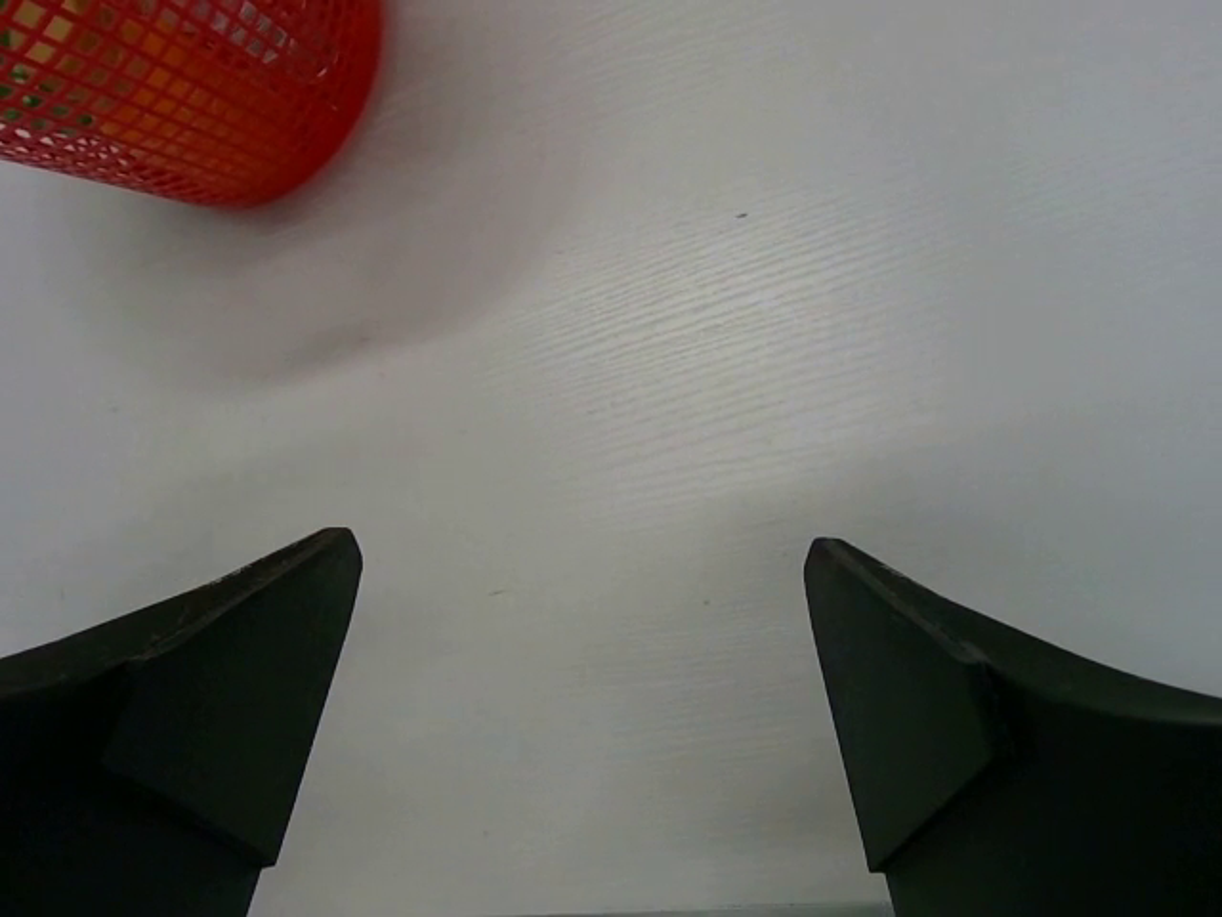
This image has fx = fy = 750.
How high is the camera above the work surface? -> roughly 33.2cm
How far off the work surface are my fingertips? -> roughly 19.2cm
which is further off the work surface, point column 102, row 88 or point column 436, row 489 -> point column 102, row 88
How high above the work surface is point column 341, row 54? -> roughly 3.1cm
